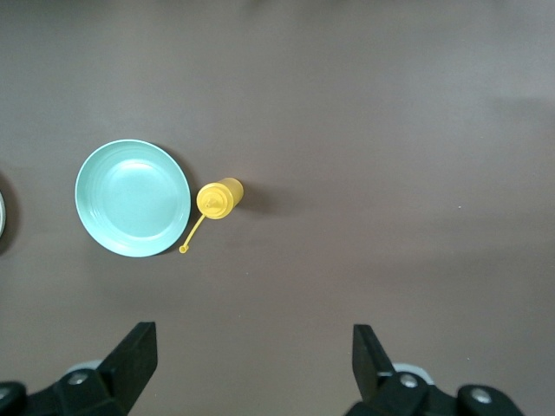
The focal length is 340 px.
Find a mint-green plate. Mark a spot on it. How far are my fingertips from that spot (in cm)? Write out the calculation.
Where the fingertips would meet: at (257, 331), depth ≈ 16.4 cm
Mint-green plate: at (132, 188), depth ≈ 57.6 cm
Ahead = object depth - fingertip depth = 57.6 - 16.4 = 41.2 cm
Right of the fingertips ≈ -24.3 cm
Down from the fingertips ≈ -9.6 cm
Distance = sqrt(ahead^2 + right^2 + down^2) = sqrt(41.2^2 + (-24.3)^2 + (-9.6)^2) = 48.8 cm
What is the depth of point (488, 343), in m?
0.599
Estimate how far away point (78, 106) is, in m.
0.564
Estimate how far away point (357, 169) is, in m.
0.559
